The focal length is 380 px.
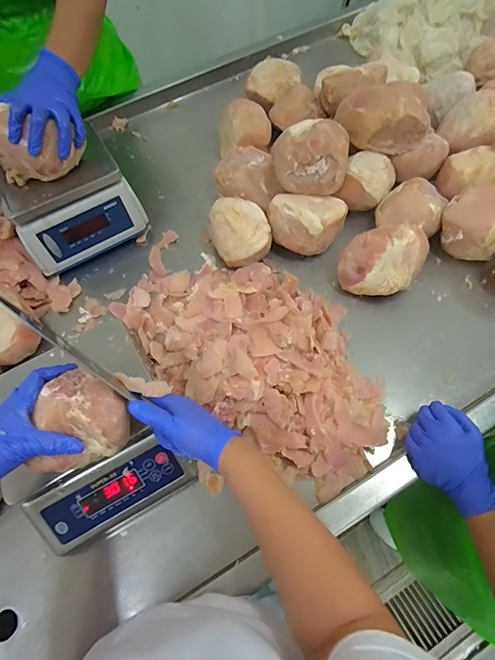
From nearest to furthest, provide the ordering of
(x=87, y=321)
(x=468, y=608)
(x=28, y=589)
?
1. (x=28, y=589)
2. (x=87, y=321)
3. (x=468, y=608)

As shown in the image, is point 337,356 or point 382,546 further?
point 382,546

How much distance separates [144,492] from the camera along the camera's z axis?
531 mm

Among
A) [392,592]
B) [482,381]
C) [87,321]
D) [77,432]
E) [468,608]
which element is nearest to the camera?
[77,432]

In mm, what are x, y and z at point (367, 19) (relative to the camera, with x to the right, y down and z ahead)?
(320, -831, 1010)

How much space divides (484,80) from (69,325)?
3.418 ft

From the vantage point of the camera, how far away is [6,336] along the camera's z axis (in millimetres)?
627

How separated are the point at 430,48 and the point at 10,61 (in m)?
0.942

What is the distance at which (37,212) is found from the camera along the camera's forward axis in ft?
2.154

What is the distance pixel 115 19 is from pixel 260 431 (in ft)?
4.247

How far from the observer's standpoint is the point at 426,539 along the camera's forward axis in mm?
806

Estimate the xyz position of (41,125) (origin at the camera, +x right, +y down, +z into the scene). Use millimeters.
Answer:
(-308, -307, 566)

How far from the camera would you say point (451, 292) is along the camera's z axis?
0.685 metres

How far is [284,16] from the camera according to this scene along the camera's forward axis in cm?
147.9

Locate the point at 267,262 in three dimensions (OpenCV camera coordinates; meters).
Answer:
(0.040, -0.132, 0.737)

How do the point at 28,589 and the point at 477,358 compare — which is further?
the point at 477,358

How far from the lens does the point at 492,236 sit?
2.122 ft

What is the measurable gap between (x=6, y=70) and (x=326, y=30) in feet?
2.623

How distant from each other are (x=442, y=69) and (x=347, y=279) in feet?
2.264

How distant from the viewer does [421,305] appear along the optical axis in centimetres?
68.4

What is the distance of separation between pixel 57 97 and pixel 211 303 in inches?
15.79

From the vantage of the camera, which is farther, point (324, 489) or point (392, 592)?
point (392, 592)

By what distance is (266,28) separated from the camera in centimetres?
147.8
